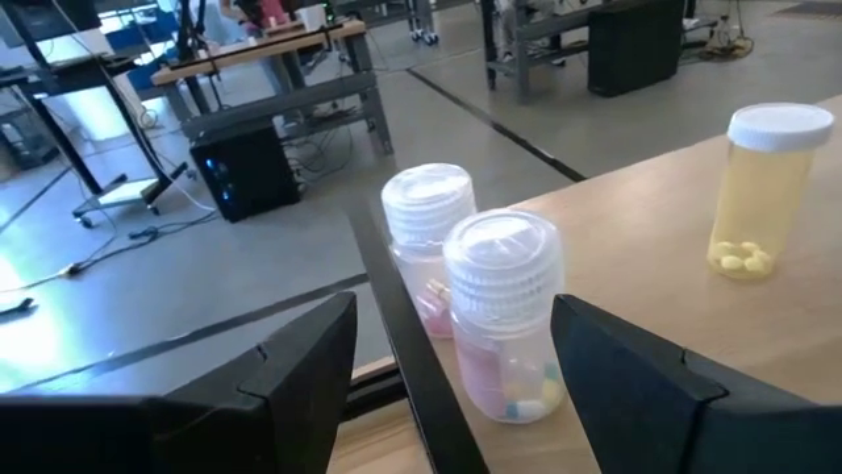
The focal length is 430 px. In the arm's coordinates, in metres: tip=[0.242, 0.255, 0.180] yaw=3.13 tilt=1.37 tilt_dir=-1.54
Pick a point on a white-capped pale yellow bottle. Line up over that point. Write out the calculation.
White-capped pale yellow bottle: at (779, 132)
Going straight down, the gripper lands at: (485, 438)
Error right in the picture ≈ 0.107 m
Error up in the picture ≈ 0.049 m
Picture right, in the arm's axes = (cos(yaw), sin(yaw)) = (cos(3.13), sin(3.13)) = (-1.000, 0.012)
Picture up, in the arm's axes = (-sin(yaw), cos(yaw)) = (-0.012, -1.000)
Move = error right * picture right + error up * picture up = 0.107 * (-1.000, 0.012) + 0.049 * (-0.012, -1.000) = (-0.108, -0.048) m
Goal = tip + move = (0.242, 0.255) + (-0.108, -0.048) = (0.134, 0.207) m
Length of the move = sqrt((-0.108)^2 + (-0.048)^2) = 0.118 m
Lined up to begin with (within 0.02 m)? 0.118 >= 0.02, so no
